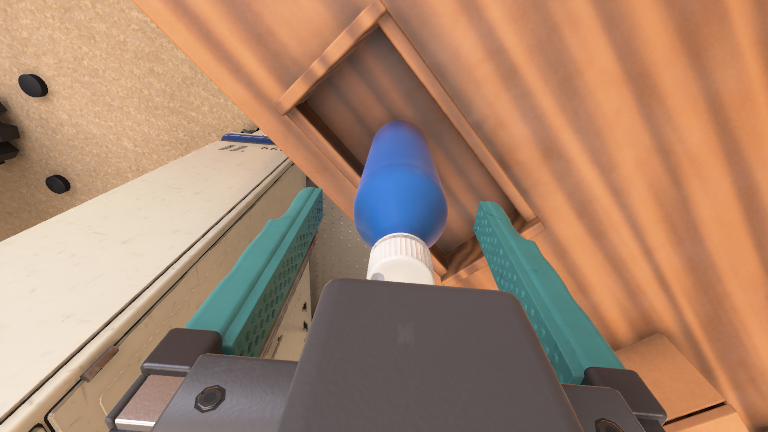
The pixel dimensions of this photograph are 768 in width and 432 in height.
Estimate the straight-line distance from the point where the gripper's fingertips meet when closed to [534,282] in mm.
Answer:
80

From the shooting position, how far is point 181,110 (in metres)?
1.06

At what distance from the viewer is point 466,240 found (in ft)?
1.11

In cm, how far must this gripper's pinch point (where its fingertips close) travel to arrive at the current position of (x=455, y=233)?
18.3

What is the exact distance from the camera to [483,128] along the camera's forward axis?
29.9 cm

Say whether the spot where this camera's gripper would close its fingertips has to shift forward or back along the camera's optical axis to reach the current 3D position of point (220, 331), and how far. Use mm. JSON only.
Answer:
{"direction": "back", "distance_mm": 90}

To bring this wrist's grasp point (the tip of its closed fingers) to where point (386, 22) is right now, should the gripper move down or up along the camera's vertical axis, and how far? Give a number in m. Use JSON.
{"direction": "up", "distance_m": 0.135}

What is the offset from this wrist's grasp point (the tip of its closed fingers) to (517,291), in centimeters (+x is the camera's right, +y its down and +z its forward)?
(3.8, 3.0, -5.9)

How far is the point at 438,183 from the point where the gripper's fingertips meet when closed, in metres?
0.03

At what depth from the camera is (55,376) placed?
0.26m

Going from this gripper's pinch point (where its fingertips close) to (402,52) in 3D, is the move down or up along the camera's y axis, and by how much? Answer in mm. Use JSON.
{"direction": "up", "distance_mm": 117}

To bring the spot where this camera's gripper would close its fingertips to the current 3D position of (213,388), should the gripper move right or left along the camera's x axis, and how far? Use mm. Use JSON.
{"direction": "left", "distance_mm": 38}

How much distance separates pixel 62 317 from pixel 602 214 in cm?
55.1

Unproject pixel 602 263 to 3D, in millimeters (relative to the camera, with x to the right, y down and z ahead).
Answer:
(247, 54, 360)

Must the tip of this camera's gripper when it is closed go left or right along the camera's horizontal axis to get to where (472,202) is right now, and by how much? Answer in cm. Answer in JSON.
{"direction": "right", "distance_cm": 8.1}

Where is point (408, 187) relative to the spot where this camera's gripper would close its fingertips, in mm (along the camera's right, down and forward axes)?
(4, -10, -15)

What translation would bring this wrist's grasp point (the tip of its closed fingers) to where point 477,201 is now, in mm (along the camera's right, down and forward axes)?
(86, -11, 151)

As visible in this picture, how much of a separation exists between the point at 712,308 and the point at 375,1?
50.3cm

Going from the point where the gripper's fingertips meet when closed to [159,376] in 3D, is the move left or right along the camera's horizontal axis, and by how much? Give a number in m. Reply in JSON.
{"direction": "left", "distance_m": 0.054}

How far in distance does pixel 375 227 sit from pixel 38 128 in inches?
61.89
